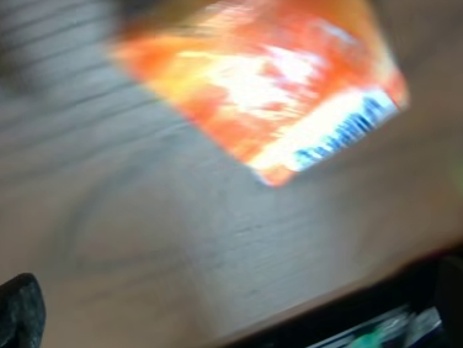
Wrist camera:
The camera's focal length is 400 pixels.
> What is the two-direction offset between the gripper axis and the packet at (256, 49) in millimetres?
right 6 millimeters, then up 54 millimeters
> Compute the distance along the gripper's forward axis from the finger tips to the packet at (256, 49). (Unit: millimetres)
27 millimeters
